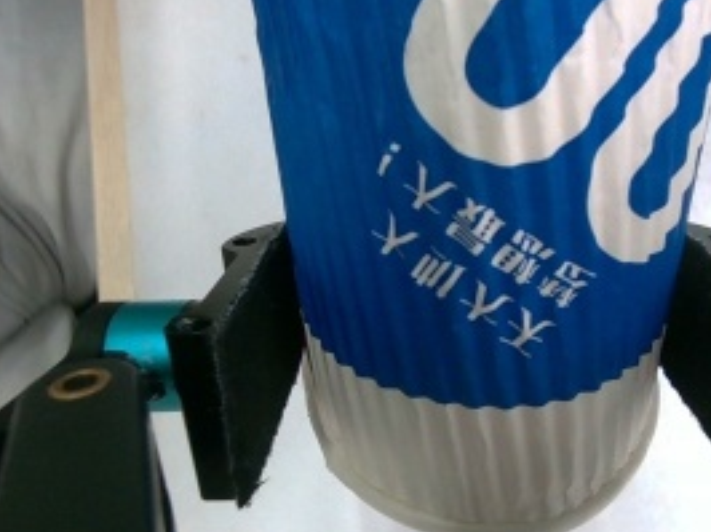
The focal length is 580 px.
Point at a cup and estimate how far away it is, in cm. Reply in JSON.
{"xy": [490, 97], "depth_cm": 6.6}
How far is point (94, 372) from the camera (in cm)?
7.4
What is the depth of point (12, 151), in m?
0.316
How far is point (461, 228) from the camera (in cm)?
7.4
